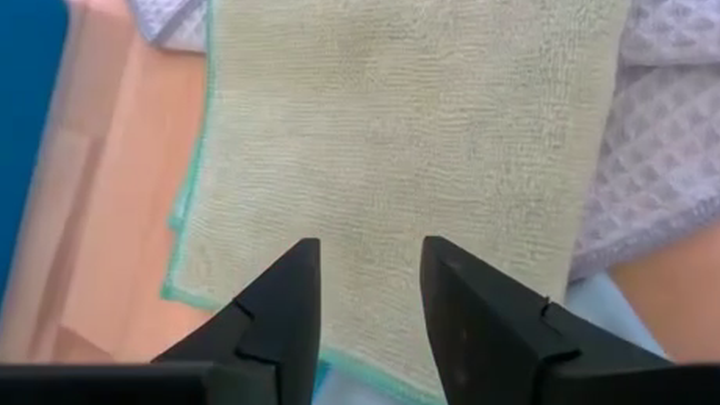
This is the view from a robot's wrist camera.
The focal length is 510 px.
Point (x=346, y=61) vs point (x=695, y=183): is the first one nearer the camera? Answer: No
Say how far point (x=384, y=232) is from point (x=255, y=230). I need it in cm. Answer: I get 6.6 centimeters.
For this image, determine the depth of point (x=633, y=321). I need it in cm. Answer: Roughly 16.5 centimeters.
What's the as-the-crow-flies distance from point (x=695, y=183) to point (x=376, y=385) in cm? Answer: 12.3 centimeters
I want the one farther from the camera, point (x=255, y=230) or point (x=384, y=232). Answer: Point (x=255, y=230) is the more distant one.
How far is it from point (x=346, y=61) over to point (x=633, y=321) in cm? Answer: Just about 13.9 centimeters.
Quick one: depth of point (x=182, y=72) in cm? Answer: Point (x=182, y=72) sits about 25.4 centimeters away.
